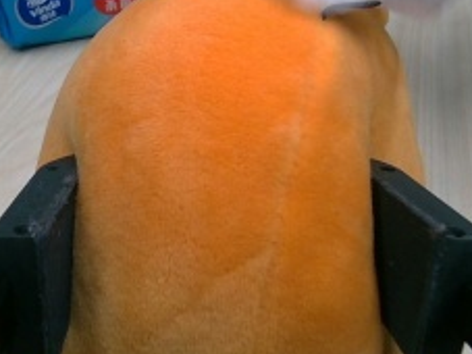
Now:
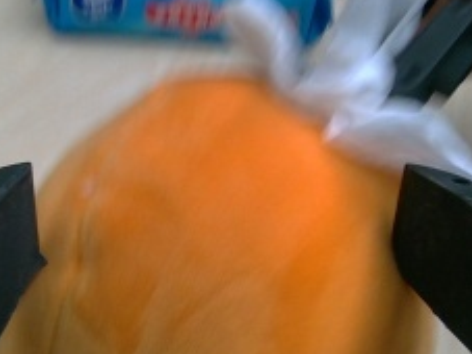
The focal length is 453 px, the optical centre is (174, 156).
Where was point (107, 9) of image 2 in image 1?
[55, 13]
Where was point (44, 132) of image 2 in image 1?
[11, 151]
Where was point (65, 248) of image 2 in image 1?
out of view
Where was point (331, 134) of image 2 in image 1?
moved
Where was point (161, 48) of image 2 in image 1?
hidden
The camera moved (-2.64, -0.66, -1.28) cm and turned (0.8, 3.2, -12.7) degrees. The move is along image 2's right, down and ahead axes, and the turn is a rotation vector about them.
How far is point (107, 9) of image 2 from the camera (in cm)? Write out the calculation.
Same point in image 1: (55, 13)
Lens distortion: small
With the camera's turn undone = (55, 13) rotated by (-0.8, -3.2, 12.7) degrees = (63, -8)
Disparity in x = 63 − 107 = -44 px
Pixels from centre = 63 − 174 = -111 px
Depth = (focal length × move right − pixels from centre × move ahead) / disparity = (453 × (-2.64) − (-111) × (-1.28)) / (-44) = (-1195.92 − 142.08) / (-44) = -1338 / (-44) = 30.4 cm
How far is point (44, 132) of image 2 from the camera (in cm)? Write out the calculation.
Same point in image 1: (11, 151)
Lens distortion: small
With the camera's turn undone = (11, 151) rotated by (-0.8, -3.2, 12.7) degrees = (-13, 118)
Disparity in x = -13 − 44 = -57 px
Pixels from centre = -13 − 174 = -187 px
Depth = (focal length × move right − pixels from centre × move ahead) / disparity = (453 × (-2.64) − (-187) × (-1.28)) / (-57) = (-1195.92 − 239.36) / (-57) = -1435.28 / (-57) = 25.2 cm
